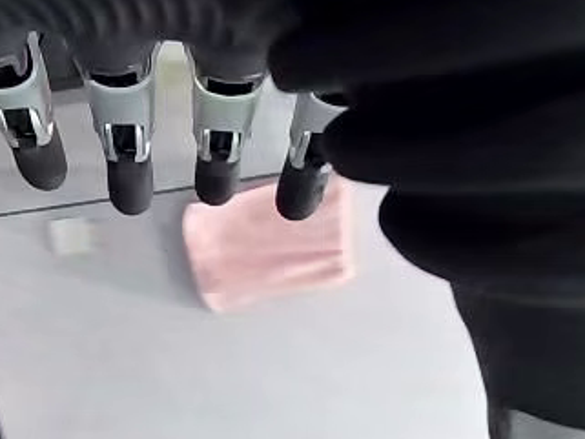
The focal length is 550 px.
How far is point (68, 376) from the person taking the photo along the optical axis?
1281 millimetres

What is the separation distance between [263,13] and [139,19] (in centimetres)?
2.4

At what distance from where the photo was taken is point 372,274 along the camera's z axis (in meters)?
1.264

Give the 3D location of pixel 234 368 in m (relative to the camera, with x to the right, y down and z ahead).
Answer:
(-0.146, 0.368, 1.306)

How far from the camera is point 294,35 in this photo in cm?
6.8

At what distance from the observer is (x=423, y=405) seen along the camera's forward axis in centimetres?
136.8

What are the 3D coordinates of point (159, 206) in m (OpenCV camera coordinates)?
(-0.293, -0.027, 1.185)

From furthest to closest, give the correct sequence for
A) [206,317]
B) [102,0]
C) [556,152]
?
[206,317], [102,0], [556,152]

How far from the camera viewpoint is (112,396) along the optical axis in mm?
1304

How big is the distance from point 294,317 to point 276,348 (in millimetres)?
94

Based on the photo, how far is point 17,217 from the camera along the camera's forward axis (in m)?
1.177

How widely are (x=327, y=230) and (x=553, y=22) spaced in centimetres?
111.7

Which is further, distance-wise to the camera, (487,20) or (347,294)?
(347,294)

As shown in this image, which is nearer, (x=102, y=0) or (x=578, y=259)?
(x=578, y=259)

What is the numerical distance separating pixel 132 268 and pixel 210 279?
0.194 m

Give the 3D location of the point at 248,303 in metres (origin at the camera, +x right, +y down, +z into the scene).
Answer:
(-0.105, 0.195, 1.255)

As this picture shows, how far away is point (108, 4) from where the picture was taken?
7.9cm

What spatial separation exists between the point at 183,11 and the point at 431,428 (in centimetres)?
147.5

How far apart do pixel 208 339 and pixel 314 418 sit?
347 mm

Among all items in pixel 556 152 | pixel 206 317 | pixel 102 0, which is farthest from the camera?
pixel 206 317

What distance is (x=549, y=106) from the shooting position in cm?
5.2

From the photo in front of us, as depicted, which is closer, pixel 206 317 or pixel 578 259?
pixel 578 259

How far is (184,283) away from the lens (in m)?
1.239
